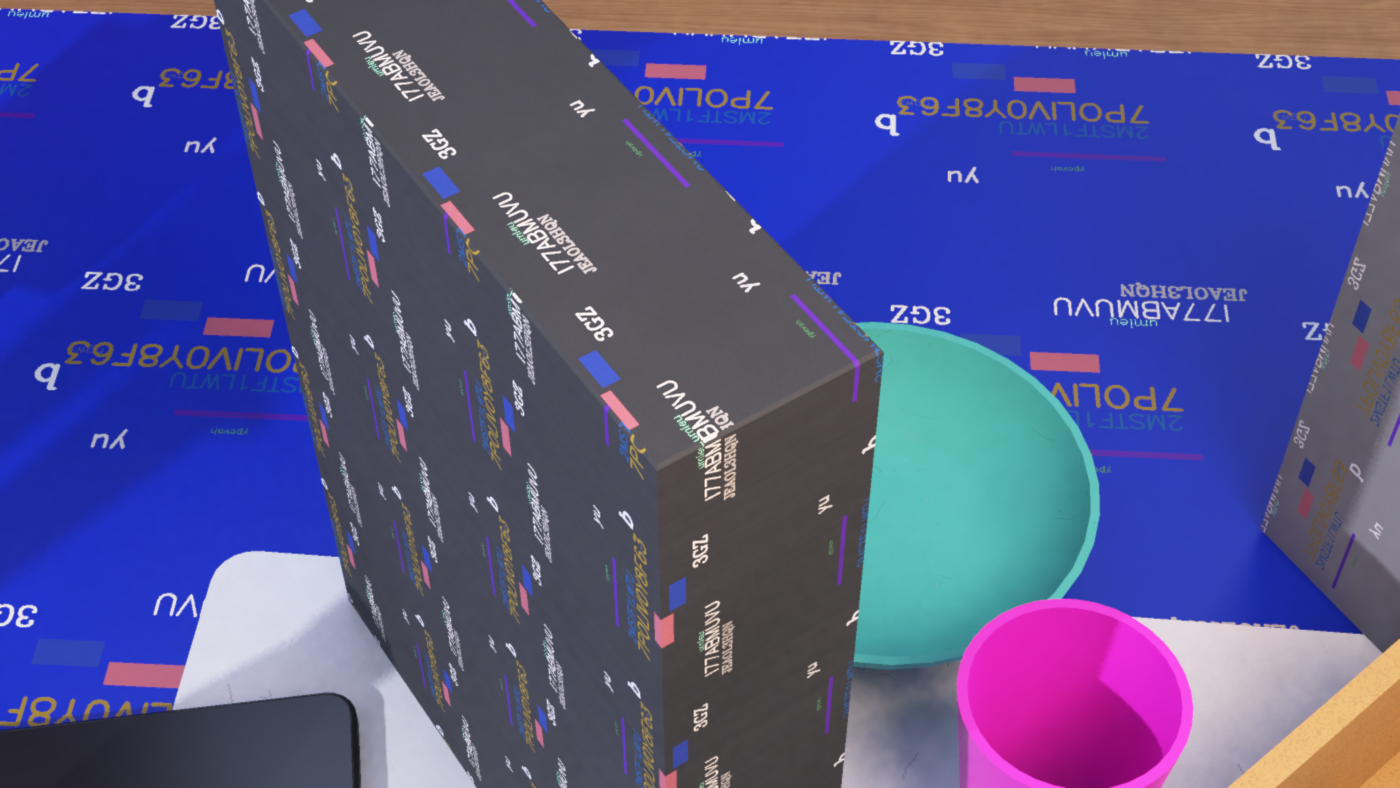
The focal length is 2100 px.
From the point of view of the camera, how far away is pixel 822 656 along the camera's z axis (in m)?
0.48

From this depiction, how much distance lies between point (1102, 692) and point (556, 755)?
0.17 meters

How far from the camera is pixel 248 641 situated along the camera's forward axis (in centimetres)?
70.6

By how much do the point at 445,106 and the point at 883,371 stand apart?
324 millimetres

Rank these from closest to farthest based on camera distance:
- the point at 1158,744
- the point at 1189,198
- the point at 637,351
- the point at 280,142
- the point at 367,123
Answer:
the point at 637,351 < the point at 367,123 < the point at 280,142 < the point at 1158,744 < the point at 1189,198

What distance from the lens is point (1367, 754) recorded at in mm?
643

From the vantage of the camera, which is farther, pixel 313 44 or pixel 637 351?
pixel 313 44

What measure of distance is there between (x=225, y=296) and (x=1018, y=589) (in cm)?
32.6

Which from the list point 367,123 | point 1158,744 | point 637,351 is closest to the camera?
point 637,351

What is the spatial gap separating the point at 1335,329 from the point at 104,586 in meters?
0.42

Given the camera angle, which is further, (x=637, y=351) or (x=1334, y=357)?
(x=1334, y=357)

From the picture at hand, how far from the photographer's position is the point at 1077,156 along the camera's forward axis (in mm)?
860

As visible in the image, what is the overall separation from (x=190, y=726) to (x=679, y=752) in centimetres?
25.8

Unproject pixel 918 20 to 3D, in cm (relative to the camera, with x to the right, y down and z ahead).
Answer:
(21.9, -37.4, 210.1)

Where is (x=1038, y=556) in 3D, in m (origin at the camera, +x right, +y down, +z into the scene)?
(0.114, 0.055, 0.708)

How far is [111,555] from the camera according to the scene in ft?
2.39

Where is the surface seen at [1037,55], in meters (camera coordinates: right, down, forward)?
(0.145, -0.145, 0.901)

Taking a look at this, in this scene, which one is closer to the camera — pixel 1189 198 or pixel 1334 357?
pixel 1334 357

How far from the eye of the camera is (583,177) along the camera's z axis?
0.44m

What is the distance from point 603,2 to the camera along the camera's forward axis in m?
2.12

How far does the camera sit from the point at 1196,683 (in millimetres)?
695

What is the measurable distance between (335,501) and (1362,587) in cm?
33.8

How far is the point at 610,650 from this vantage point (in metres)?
0.47
